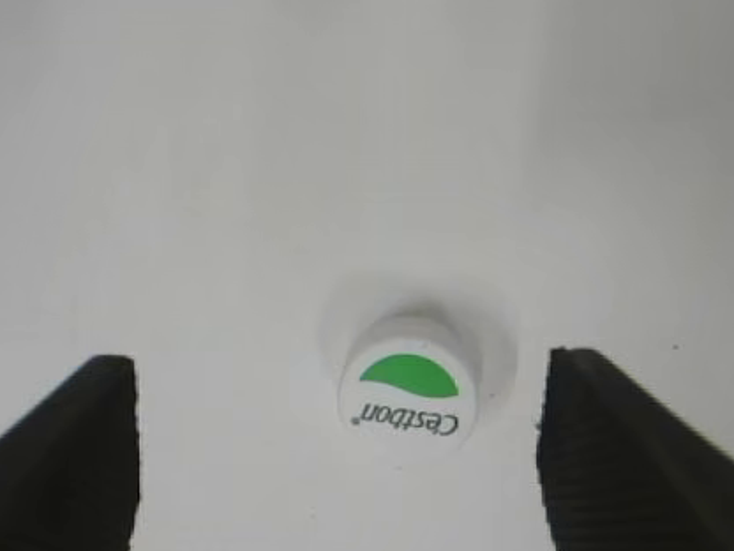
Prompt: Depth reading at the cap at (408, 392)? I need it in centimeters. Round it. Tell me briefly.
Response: Somewhere near 19 cm.

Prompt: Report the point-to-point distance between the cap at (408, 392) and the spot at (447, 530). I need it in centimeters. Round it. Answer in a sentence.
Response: My estimate is 4 cm.

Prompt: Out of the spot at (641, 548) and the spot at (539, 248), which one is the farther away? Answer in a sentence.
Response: The spot at (539, 248) is further.

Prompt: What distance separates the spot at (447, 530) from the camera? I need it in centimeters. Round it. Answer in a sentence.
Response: That's 20 cm.

